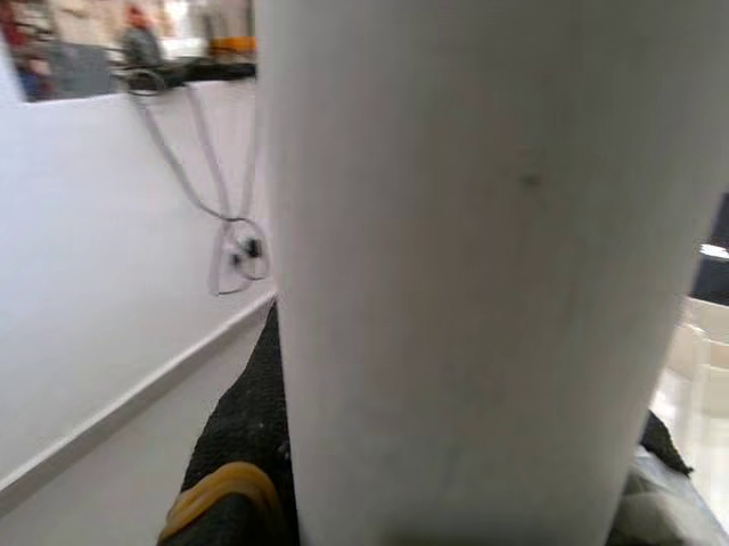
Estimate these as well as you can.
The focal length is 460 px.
- Determine whether the surface at [433, 67] is positioned at a distance of less than 2 cm from the camera. Yes or no?
- No
- Determine whether the surface at [59, 108] is positioned at a distance of less than 50 cm from the camera. Yes or no?
- No
- Determine whether the surface at [717, 124] is positioned at a distance of less than 2.2 cm from the camera. Yes or no?
- No
- Determine whether the surface at [532, 416] is positioned at a distance of less than 10 cm from the camera. Yes or no?
- Yes
- Determine whether the surface at [386, 355] is positioned at a distance of less than 10 cm from the camera. Yes or no?
- Yes
